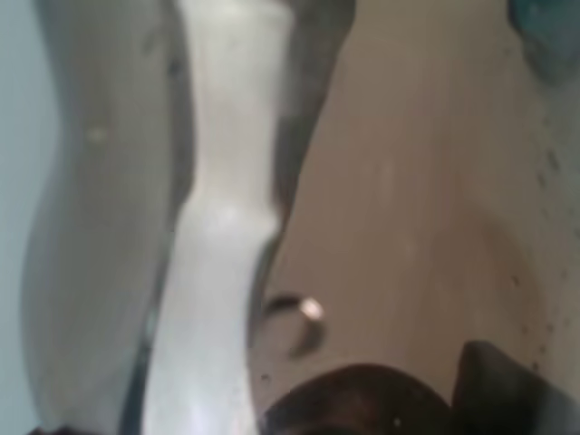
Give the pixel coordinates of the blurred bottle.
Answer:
[217,227]

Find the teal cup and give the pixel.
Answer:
(548, 32)

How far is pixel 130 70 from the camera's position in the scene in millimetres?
233

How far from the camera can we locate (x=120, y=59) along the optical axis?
233mm
